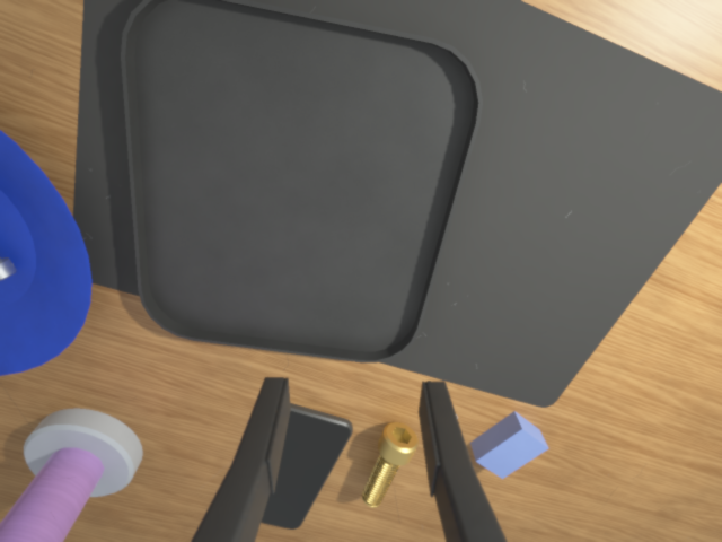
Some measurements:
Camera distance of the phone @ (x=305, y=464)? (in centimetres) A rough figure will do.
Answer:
38
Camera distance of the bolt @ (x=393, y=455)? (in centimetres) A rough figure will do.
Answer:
34
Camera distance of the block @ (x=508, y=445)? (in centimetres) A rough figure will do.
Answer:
35
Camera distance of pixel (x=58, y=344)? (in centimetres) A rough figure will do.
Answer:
30
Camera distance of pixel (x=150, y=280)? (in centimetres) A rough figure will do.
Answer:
30
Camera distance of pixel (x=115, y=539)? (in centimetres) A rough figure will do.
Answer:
44
